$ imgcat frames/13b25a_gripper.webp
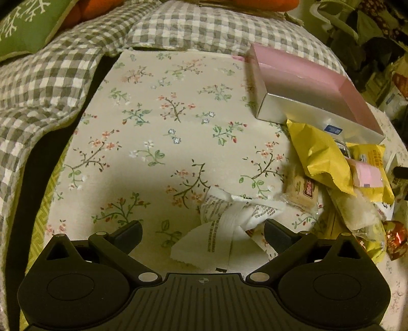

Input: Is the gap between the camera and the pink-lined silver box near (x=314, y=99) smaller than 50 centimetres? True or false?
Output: True.
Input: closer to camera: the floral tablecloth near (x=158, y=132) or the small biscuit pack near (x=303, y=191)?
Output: The small biscuit pack.
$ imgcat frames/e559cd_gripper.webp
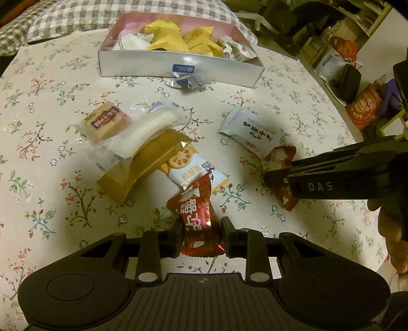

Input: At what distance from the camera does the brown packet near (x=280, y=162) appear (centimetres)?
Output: About 19 centimetres.
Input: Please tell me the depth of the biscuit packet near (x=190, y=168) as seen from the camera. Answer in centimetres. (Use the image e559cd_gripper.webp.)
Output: About 19 centimetres.
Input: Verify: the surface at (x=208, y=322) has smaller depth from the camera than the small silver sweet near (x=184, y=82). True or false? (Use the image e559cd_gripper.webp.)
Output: True.
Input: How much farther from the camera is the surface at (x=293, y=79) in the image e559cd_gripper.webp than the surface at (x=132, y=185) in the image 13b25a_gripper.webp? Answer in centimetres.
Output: 20 centimetres.
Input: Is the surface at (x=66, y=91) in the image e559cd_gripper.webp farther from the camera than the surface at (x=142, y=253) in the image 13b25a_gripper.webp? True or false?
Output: True.
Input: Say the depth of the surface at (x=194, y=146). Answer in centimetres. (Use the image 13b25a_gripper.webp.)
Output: About 21 centimetres.
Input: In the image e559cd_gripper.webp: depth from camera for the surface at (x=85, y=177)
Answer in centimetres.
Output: About 16 centimetres.
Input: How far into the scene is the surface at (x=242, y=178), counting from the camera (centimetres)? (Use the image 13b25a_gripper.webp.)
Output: About 20 centimetres.
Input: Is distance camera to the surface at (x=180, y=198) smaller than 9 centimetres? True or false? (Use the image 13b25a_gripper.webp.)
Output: False.
